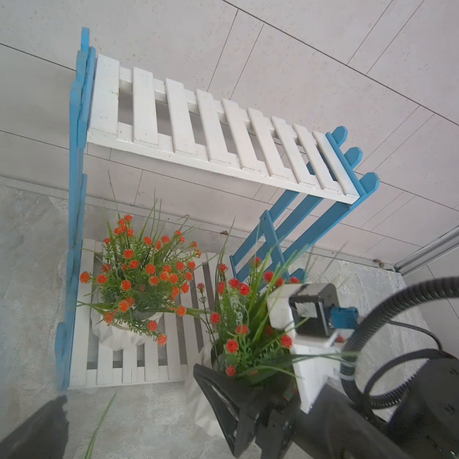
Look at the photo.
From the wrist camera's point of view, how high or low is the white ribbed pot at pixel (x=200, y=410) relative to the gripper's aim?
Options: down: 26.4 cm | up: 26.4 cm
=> down: 26.4 cm
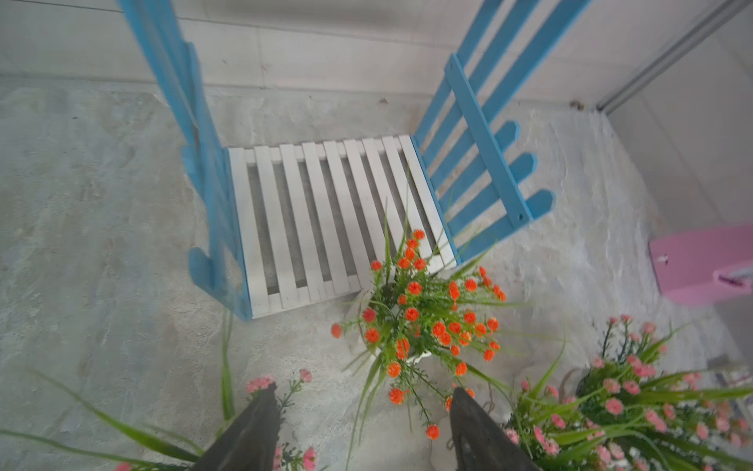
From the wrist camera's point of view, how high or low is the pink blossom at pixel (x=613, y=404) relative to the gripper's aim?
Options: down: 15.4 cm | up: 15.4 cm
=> down: 15.4 cm
